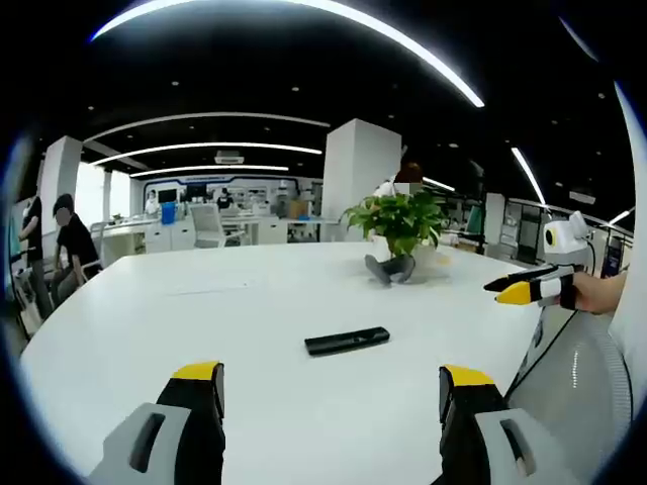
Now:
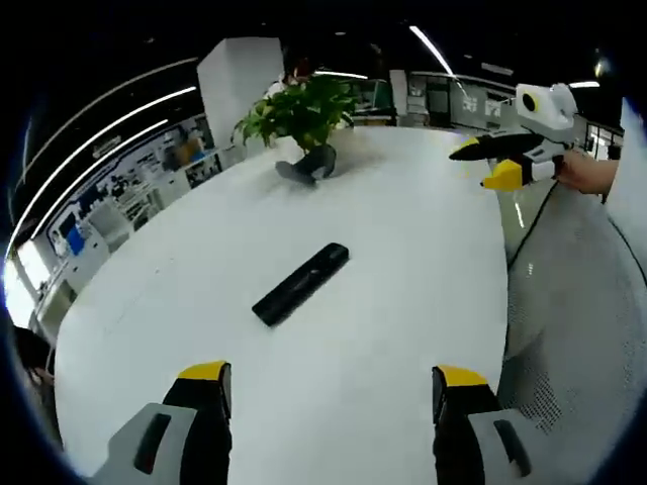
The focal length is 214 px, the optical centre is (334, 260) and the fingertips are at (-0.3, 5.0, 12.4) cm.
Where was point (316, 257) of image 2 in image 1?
[365, 331]
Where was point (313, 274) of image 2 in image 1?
[359, 340]
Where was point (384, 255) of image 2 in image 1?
[416, 348]
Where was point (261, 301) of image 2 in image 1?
[313, 339]
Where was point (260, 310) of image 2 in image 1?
[310, 343]
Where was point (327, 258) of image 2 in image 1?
[372, 335]
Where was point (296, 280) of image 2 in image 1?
[344, 338]
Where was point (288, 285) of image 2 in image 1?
[337, 338]
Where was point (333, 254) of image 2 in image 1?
[377, 334]
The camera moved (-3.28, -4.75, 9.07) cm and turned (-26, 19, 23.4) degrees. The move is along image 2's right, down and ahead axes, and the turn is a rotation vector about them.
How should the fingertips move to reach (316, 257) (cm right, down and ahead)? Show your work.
Same point in image 1: (365, 331)
Lens distortion: too large to triangulate
Estimated depth ≈ 29.6 cm
Right of the camera = (x - centre x) · depth / focal length = (316 - 334) · 29.6 / 214 = -2.5 cm
Down from the camera = (y - centre y) · depth / focal length = (257 - 260) · 29.6 / 214 = -0.4 cm
From the fingertips = (right, down, depth) - fingertips = (-2.5, -0.4, 29.6) - (-0.3, 5.0, 12.4) = (-2.2, -5.4, 17.2) cm
Would closing now pinch that exact spot? no
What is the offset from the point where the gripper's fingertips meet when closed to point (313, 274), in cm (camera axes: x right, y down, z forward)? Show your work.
Same point in image 1: (359, 340)
Lens distortion: too large to triangulate
Estimated depth ≈ 27.4 cm
Right of the camera = (x - centre x) · depth / focal length = (313 - 334) · 27.4 / 214 = -2.7 cm
Down from the camera = (y - centre y) · depth / focal length = (274 - 260) · 27.4 / 214 = 1.8 cm
From the fingertips = (right, down, depth) - fingertips = (-2.7, 1.8, 27.4) - (-0.3, 5.0, 12.4) = (-2.4, -3.2, 15.0) cm
Would closing now pinch that exact spot? no
